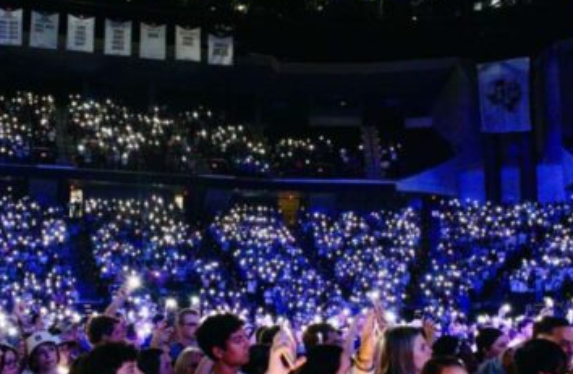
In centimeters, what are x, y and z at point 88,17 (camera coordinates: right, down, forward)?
(-719, -614, 2664)

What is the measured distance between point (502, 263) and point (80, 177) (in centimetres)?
1536

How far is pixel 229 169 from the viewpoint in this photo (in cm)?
2910

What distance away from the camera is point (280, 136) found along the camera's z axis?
32.9 meters

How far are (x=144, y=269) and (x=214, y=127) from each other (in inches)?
421

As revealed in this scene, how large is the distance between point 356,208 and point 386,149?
9.20 feet

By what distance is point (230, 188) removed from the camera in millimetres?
29343

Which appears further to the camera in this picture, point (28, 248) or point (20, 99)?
point (20, 99)

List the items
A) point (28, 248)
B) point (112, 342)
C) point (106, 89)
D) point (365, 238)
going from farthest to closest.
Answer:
point (106, 89) → point (365, 238) → point (28, 248) → point (112, 342)

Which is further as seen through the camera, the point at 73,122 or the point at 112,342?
the point at 73,122

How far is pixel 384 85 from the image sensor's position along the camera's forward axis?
109 feet

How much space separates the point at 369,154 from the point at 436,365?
2914cm

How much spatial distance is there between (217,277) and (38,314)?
9.48 metres

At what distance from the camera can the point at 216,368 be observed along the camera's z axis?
169 inches

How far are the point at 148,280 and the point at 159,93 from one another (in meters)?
12.9

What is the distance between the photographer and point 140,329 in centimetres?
1457

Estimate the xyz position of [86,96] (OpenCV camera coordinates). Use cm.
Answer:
(-829, -375, 3041)

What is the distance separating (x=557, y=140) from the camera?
29.6 metres

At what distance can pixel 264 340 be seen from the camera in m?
5.57

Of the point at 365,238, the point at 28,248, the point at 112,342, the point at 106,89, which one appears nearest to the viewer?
the point at 112,342

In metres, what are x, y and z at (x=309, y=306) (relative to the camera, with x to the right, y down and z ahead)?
(0.63, 3.37, 21.06)

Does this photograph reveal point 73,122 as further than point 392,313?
Yes

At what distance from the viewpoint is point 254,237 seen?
24.8 m
